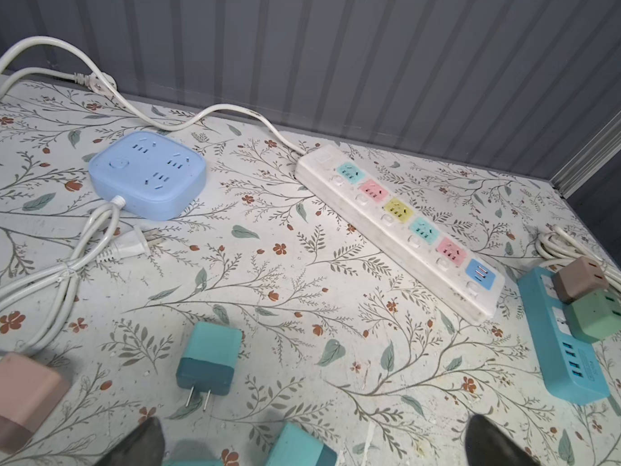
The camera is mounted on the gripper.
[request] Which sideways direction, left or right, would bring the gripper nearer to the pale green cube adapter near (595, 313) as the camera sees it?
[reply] right
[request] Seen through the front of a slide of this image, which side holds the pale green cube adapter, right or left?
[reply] right
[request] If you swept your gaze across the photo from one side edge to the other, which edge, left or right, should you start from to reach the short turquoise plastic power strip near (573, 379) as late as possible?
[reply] left
